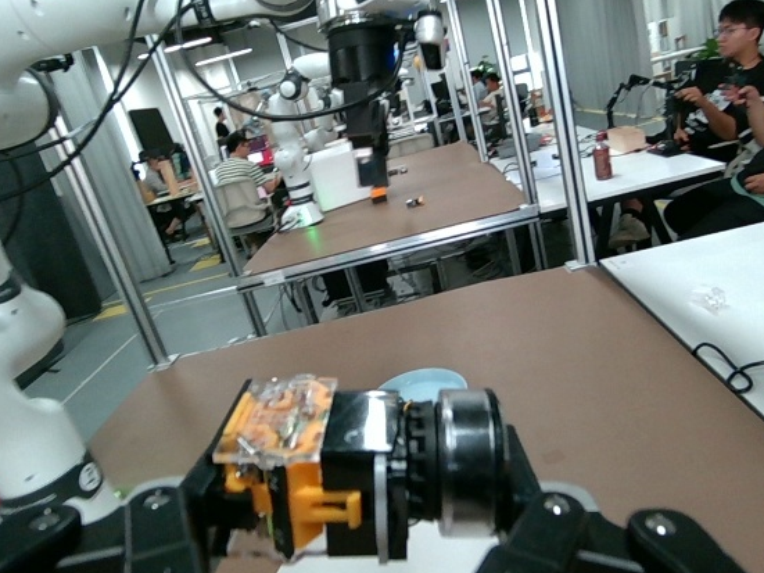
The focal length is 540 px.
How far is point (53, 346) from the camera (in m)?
0.786
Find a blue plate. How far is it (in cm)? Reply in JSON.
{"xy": [418, 385], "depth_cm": 101.4}
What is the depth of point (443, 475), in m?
0.126
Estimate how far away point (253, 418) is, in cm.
13.1
